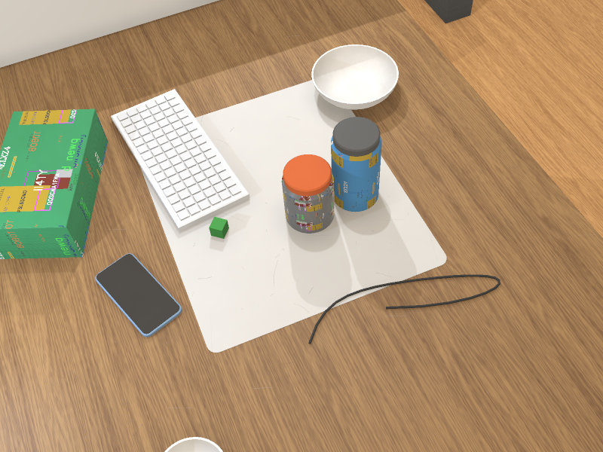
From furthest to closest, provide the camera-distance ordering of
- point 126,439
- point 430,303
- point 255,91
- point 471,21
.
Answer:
point 471,21
point 255,91
point 430,303
point 126,439

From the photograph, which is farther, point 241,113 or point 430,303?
point 241,113

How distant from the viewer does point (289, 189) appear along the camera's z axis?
41.93 inches

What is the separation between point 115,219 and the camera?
1177 millimetres

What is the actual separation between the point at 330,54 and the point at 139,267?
1.783 ft

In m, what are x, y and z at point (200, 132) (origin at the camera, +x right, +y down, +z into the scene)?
(-0.180, -0.168, 1.264)

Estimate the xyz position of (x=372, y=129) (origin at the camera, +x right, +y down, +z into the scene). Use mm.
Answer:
(107, -144, 1061)

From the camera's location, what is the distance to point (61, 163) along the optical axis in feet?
3.752

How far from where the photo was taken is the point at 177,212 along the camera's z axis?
3.793 ft

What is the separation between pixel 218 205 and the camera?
1165mm

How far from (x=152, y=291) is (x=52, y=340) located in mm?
161

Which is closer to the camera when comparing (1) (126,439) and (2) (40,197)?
(1) (126,439)

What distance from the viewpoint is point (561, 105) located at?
227.4cm

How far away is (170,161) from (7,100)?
386mm

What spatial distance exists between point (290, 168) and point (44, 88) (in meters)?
0.595

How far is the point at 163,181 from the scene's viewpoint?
1.197 m

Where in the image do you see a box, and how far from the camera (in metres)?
[49,182], 1.120 metres

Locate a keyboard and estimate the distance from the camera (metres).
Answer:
(179, 160), 1.224 metres

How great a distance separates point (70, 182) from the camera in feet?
3.669
